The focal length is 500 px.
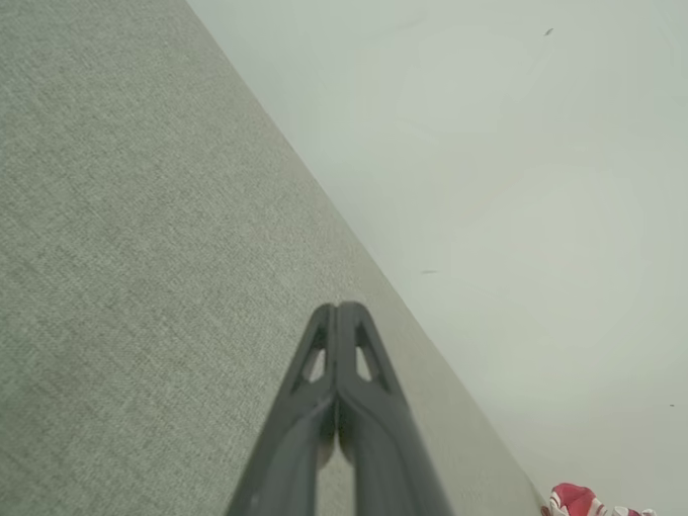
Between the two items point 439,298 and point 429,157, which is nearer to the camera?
point 429,157

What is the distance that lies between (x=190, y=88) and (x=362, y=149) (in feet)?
1.047

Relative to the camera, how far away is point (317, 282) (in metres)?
0.319

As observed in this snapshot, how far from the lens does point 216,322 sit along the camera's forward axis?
0.710 feet

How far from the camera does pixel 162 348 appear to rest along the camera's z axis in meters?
0.185

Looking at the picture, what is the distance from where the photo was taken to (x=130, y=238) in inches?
7.83

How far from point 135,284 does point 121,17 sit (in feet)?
0.604

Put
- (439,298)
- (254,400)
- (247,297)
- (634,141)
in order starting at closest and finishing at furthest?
(254,400), (247,297), (634,141), (439,298)

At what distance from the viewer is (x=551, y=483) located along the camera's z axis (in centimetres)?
83.4

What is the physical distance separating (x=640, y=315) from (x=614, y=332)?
1.62 inches

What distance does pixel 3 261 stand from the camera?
0.150 metres

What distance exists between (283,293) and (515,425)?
0.650m

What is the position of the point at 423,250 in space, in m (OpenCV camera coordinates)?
(0.106, -0.010, 0.662)

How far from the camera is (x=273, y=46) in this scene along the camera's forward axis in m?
0.562

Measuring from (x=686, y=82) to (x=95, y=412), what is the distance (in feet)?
2.128

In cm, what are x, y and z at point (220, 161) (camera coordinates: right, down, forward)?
(-7.3, -5.7, 29.2)

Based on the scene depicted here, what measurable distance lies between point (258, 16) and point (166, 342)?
0.467m

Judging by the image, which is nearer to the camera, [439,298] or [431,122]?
[431,122]

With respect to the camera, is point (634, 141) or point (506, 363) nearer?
point (634, 141)

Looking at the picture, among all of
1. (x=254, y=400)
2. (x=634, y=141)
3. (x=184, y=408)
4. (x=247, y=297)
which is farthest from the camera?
(x=634, y=141)

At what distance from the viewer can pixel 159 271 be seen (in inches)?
7.99

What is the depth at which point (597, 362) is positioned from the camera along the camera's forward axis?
0.719 m

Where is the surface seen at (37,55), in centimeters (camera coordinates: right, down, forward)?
(-13.0, -8.7, 20.8)
